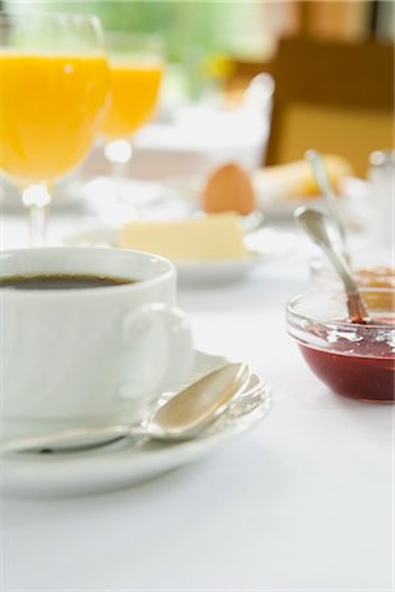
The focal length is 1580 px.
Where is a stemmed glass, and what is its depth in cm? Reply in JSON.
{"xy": [129, 99], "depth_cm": 130.1}
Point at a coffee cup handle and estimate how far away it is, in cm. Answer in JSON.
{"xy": [157, 349], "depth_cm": 70.3}
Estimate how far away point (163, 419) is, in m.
0.715
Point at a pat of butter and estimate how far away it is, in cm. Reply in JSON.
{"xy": [187, 237], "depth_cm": 100.7}
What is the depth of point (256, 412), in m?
0.721
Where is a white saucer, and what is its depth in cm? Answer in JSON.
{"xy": [206, 269], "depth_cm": 98.5}
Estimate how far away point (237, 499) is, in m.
0.698
